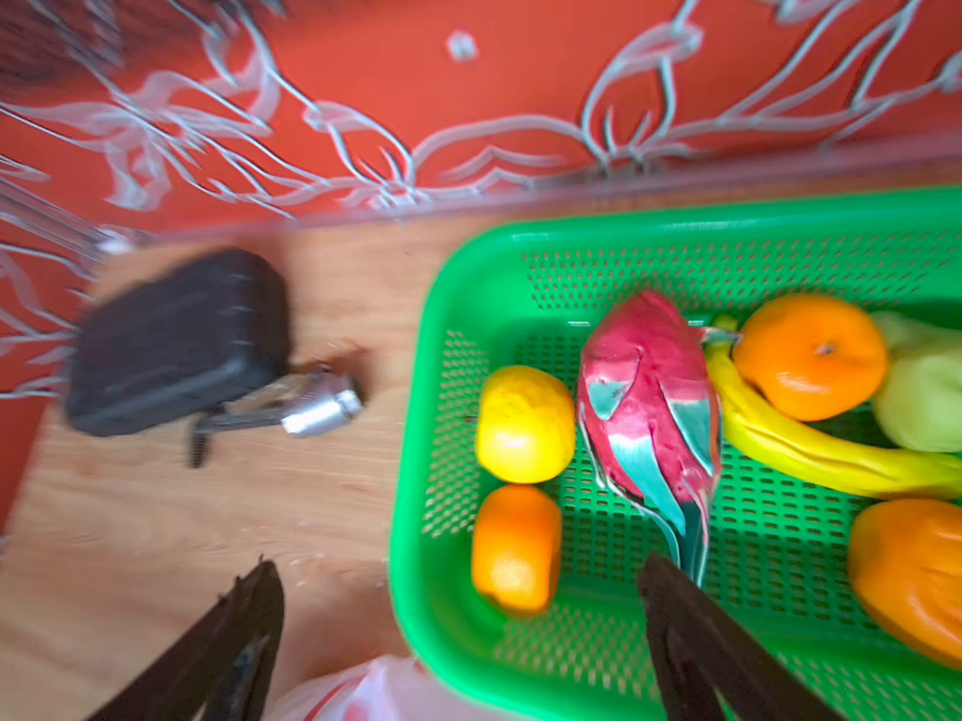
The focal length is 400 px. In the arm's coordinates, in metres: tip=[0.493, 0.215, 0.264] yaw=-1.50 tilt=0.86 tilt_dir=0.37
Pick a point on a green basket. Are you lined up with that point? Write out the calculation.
Green basket: at (418, 437)
Going straight down, the gripper lands at: (562, 538)
Offset right in the picture ≈ -0.082 m
Offset up in the picture ≈ 0.058 m
Picture right, in the arm's axes = (cos(yaw), sin(yaw)) = (cos(-1.50), sin(-1.50)) = (0.071, -0.997)
Picture up, in the arm's axes = (-sin(yaw), cos(yaw)) = (0.997, 0.071)
Move = offset right × picture right + offset up × picture up = -0.082 × (0.071, -0.997) + 0.058 × (0.997, 0.071) = (0.052, 0.086) m
Target = tip + move = (0.493, 0.215) + (0.052, 0.086) = (0.545, 0.301) m
Length of the move = √(0.052² + 0.086²) = 0.100 m
Lined up (within 0.02 m)? 0.100 ≥ 0.02, so no
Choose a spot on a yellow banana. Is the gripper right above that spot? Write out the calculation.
Yellow banana: at (825, 456)
Going straight down, the gripper lands at: (562, 538)
Offset right in the picture ≈ 0.157 m
Offset up in the picture ≈ 0.044 m
Picture right, in the arm's axes = (cos(yaw), sin(yaw)) = (cos(-1.50), sin(-1.50)) = (0.071, -0.997)
Picture up, in the arm's axes = (-sin(yaw), cos(yaw)) = (0.997, 0.071)
Move = offset right × picture right + offset up × picture up = 0.157 × (0.071, -0.997) + 0.044 × (0.997, 0.071) = (0.055, -0.153) m
Target = tip + move = (0.493, 0.215) + (0.055, -0.153) = (0.548, 0.062) m
Length of the move = √(0.055² + (-0.153)²) = 0.163 m
Lined up (within 0.02 m)? 0.163 ≥ 0.02, so no
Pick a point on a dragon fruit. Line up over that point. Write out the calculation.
Dragon fruit: at (643, 400)
Going straight down, the gripper lands at: (562, 538)
Offset right in the picture ≈ 0.056 m
Offset up in the picture ≈ 0.072 m
Picture right, in the arm's axes = (cos(yaw), sin(yaw)) = (cos(-1.50), sin(-1.50)) = (0.071, -0.997)
Picture up, in the arm's axes = (-sin(yaw), cos(yaw)) = (0.997, 0.071)
Move = offset right × picture right + offset up × picture up = 0.056 × (0.071, -0.997) + 0.072 × (0.997, 0.071) = (0.076, -0.051) m
Target = tip + move = (0.493, 0.215) + (0.076, -0.051) = (0.569, 0.164) m
Length of the move = √(0.076² + (-0.051)²) = 0.092 m
Lined up already (within 0.02 m)? 0.092 ≥ 0.02, so no
